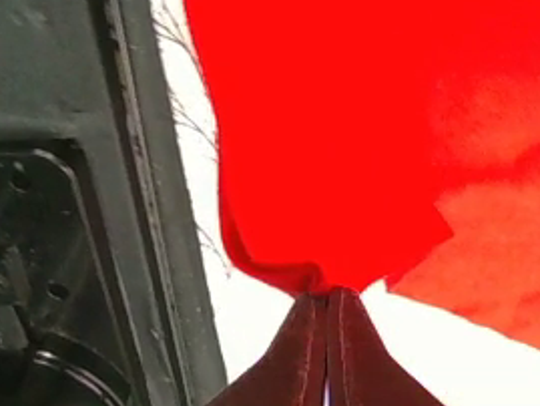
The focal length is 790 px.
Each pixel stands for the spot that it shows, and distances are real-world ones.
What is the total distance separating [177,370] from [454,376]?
9.1cm

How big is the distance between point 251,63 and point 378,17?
32 mm

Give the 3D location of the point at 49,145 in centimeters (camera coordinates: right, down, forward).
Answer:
(-5.9, -1.5, 21.6)

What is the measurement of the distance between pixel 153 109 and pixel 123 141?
0.048 ft

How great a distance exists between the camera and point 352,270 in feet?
0.719

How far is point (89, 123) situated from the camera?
0.211 meters

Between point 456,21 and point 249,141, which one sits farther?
point 249,141

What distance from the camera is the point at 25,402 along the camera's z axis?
0.775ft

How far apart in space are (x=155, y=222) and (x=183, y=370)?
0.063m

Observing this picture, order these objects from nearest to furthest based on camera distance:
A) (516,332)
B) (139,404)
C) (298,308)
(298,308) < (516,332) < (139,404)

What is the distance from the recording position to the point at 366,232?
0.211 metres

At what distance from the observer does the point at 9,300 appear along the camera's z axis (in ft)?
0.819

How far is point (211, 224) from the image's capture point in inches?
8.79

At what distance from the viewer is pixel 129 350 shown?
0.849 ft

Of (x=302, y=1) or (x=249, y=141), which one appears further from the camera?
(x=249, y=141)

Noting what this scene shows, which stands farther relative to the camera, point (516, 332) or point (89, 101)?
point (516, 332)

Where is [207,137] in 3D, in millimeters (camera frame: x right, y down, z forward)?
(-16, -17, 205)

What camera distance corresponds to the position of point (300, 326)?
0.121 meters

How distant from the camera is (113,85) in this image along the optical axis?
0.203m

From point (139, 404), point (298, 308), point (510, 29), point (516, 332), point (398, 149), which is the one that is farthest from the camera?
point (139, 404)

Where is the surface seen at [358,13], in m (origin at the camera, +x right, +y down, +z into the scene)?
(0.020, -0.043, 0.178)

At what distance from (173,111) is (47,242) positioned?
6.1cm
